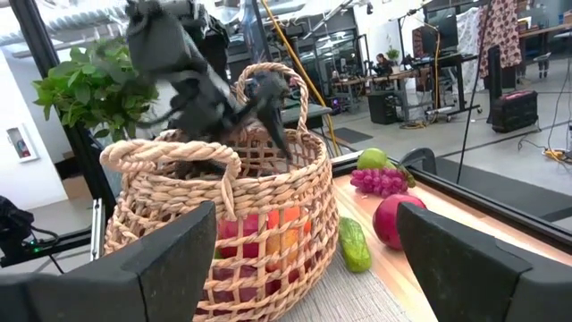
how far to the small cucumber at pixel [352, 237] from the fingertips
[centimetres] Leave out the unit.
33.0

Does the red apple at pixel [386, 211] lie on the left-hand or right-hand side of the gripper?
right

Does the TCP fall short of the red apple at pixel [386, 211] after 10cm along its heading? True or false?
True

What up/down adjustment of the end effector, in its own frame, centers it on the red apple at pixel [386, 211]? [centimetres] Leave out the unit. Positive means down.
15.8

